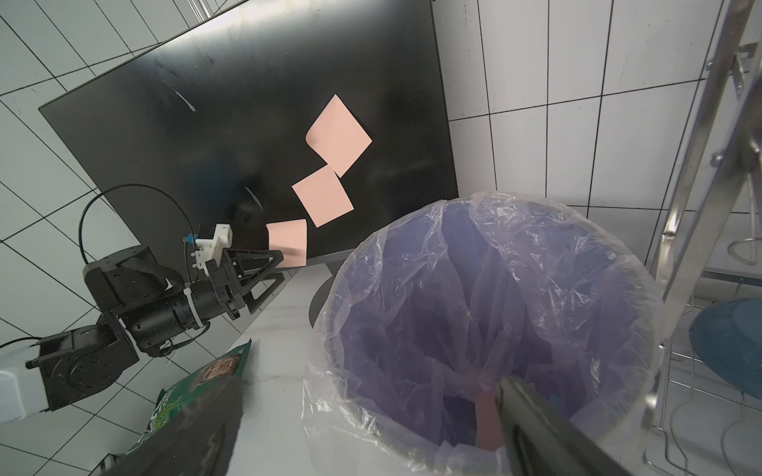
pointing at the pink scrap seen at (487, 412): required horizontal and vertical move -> Right 0.140 metres, down 0.235 metres.
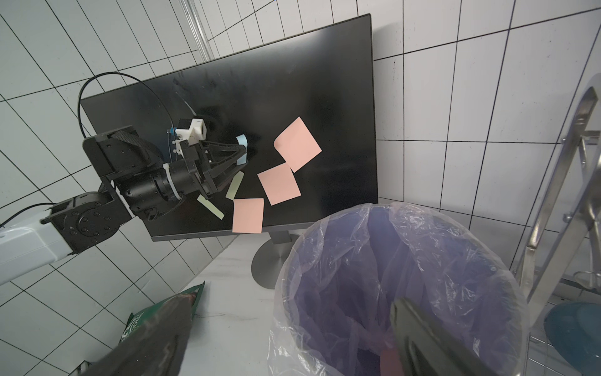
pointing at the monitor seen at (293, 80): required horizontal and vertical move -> Left 0.002 metres, up 0.080 metres.
